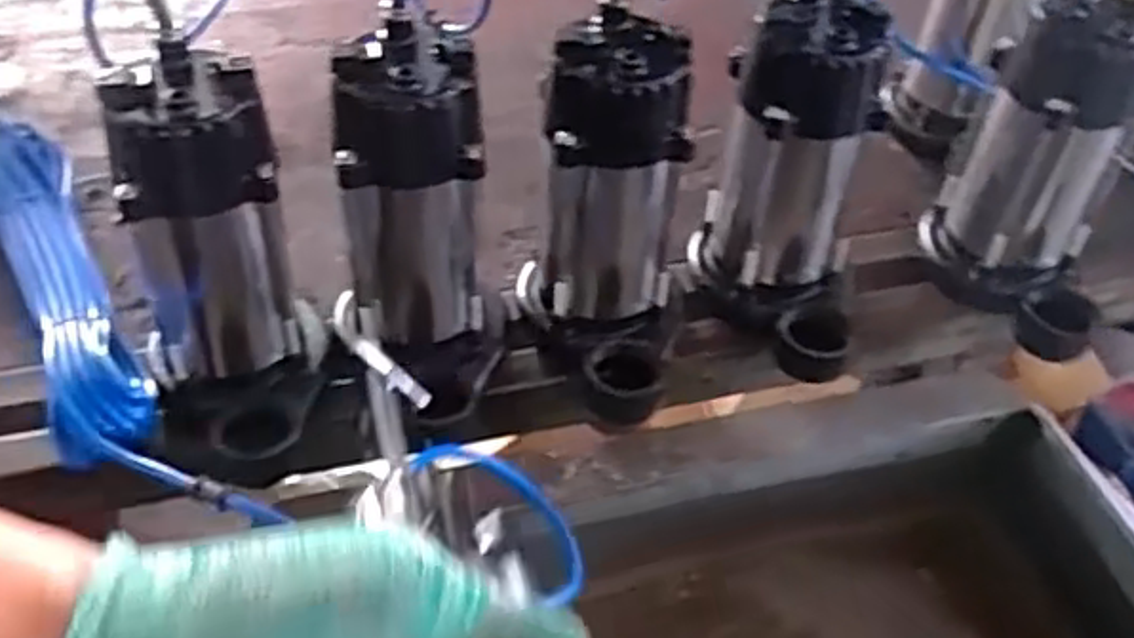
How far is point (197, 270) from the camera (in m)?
0.63
